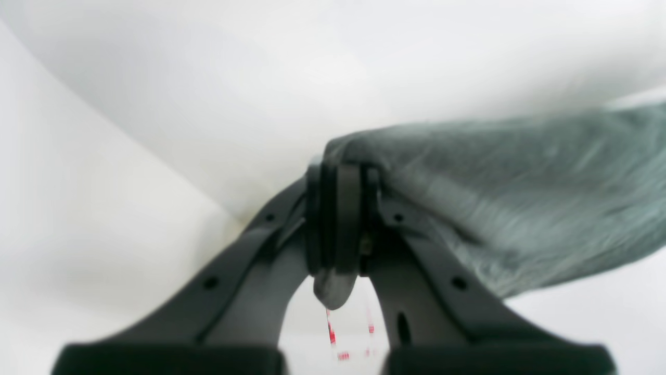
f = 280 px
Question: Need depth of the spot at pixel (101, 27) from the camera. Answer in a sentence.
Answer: The range from the camera to the spot at pixel (101, 27) is 42.9 cm.

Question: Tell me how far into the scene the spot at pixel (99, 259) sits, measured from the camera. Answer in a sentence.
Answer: From the viewpoint of this photo, the spot at pixel (99, 259) is 49.9 cm away.

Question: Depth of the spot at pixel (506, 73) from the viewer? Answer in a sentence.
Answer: The z-distance from the camera to the spot at pixel (506, 73) is 53.4 cm.

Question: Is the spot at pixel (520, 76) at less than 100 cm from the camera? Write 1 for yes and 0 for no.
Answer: 1

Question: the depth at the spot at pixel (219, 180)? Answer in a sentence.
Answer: Seen from the camera, the spot at pixel (219, 180) lies at a depth of 71.5 cm.

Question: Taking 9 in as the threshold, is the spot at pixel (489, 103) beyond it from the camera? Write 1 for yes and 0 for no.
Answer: 1

